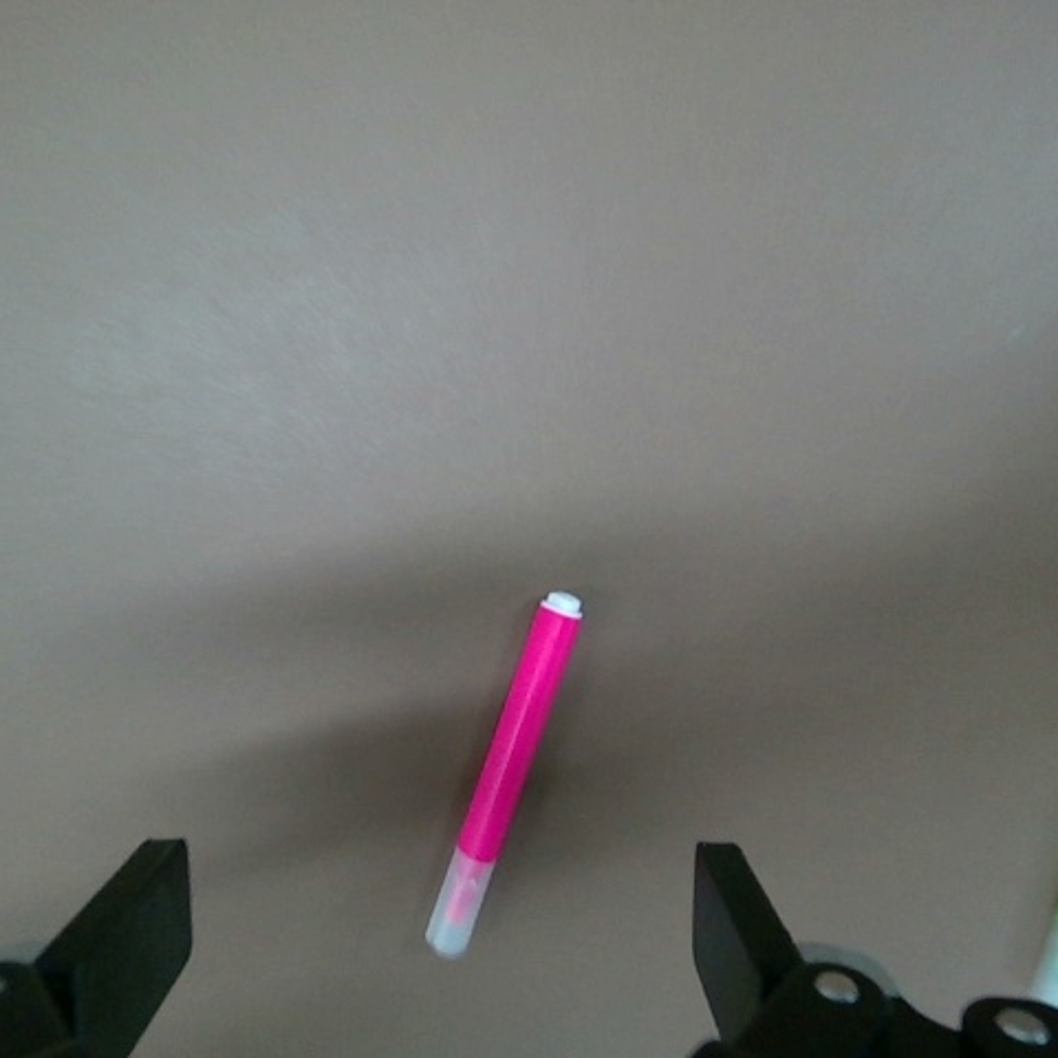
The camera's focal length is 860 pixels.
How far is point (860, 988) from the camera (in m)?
0.102
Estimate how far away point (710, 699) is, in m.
0.309
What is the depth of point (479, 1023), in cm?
31.0
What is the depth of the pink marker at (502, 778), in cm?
30.5
